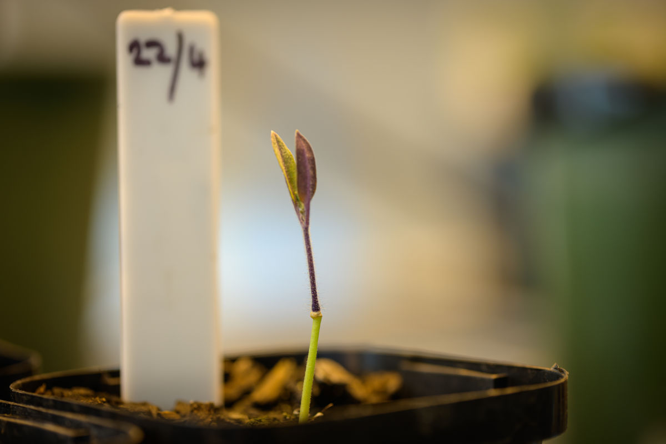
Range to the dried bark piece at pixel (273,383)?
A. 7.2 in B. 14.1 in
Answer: A. 7.2 in
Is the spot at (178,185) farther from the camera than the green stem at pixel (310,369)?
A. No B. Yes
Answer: B. Yes
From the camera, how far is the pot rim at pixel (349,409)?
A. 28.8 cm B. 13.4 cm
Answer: B. 13.4 cm
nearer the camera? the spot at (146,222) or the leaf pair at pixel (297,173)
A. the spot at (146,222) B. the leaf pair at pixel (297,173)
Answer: B. the leaf pair at pixel (297,173)
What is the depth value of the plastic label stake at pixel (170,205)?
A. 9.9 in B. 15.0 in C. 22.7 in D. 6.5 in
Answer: D. 6.5 in
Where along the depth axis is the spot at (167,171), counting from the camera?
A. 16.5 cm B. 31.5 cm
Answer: A. 16.5 cm
